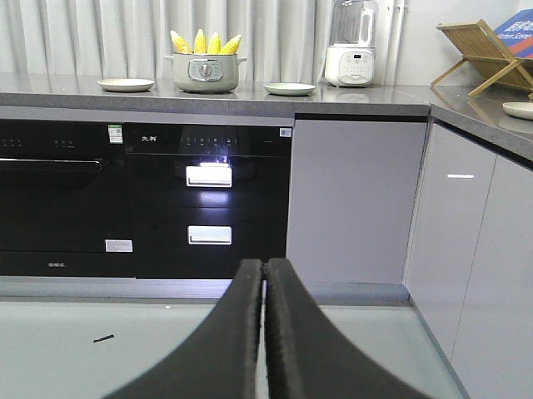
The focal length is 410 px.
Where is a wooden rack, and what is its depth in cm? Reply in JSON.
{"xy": [485, 51], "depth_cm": 160.2}
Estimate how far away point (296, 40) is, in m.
1.917
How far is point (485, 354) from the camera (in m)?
1.031
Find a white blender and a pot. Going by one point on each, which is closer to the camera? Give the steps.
White blender: pixel (351, 46), depth: about 174.8 cm
Pot: pixel (204, 74), depth: about 142.7 cm
Compare the depths: 142.7 < 174.8
Answer: pot
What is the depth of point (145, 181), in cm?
148.5
